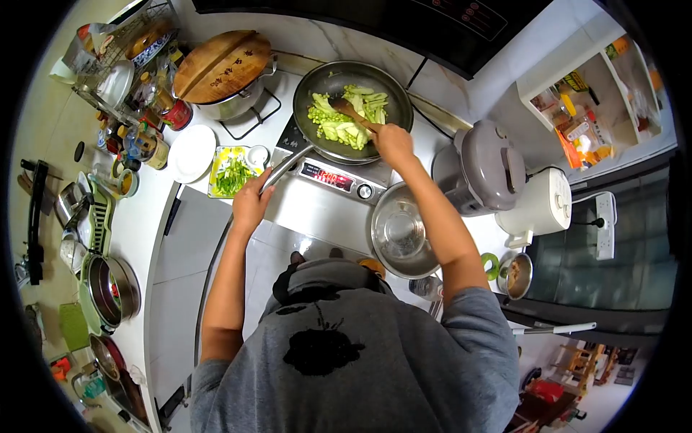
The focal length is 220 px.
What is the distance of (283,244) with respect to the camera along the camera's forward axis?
4.445 feet

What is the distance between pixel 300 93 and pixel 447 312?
24.14 inches

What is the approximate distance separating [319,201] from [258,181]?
0.783 ft

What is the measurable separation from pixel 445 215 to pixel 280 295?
13.24 inches

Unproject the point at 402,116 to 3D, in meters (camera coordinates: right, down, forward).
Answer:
(0.164, -0.261, 0.604)

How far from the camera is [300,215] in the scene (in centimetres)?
65.2

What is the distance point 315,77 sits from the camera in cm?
57.6

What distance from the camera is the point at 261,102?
2.118 ft

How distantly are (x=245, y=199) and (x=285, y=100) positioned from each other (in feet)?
1.49

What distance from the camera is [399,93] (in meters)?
0.58

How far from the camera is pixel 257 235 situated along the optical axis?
133.1 centimetres

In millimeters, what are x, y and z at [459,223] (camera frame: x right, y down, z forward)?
(203, 34, 363)

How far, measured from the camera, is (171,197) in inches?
23.94

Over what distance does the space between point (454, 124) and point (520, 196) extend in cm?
35.8

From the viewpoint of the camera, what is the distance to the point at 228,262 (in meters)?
0.37

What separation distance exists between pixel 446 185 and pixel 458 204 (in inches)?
3.17

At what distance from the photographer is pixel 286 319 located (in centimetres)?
27.0

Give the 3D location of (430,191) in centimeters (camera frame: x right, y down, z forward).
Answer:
(15.6, -2.5, 39.0)
